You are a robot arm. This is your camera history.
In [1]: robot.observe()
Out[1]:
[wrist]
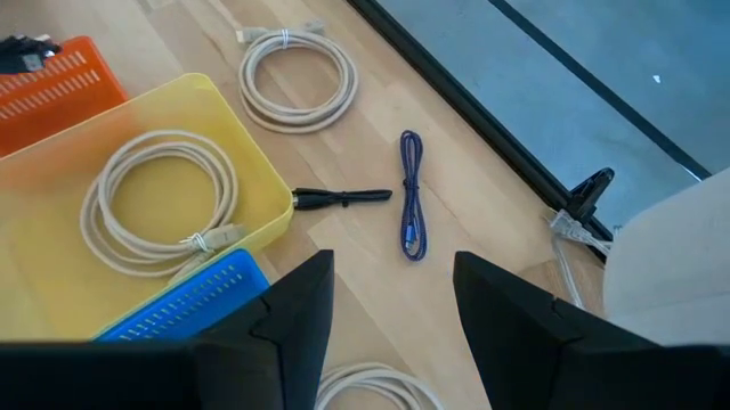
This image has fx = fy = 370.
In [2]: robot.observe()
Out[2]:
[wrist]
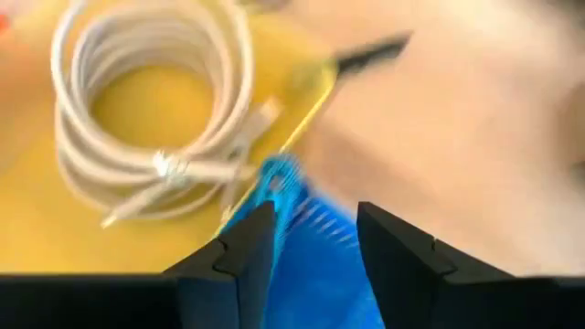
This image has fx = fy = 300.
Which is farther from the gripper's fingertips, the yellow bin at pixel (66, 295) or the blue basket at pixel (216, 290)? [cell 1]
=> the yellow bin
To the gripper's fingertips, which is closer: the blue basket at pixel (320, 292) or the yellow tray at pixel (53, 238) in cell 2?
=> the blue basket
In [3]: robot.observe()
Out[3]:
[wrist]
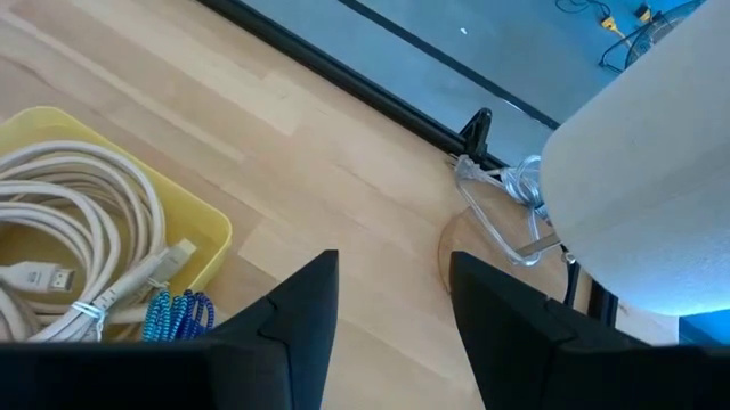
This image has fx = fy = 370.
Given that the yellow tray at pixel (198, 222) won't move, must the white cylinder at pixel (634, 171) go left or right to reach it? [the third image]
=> left
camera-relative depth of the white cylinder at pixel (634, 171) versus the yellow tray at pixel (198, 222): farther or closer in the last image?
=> closer
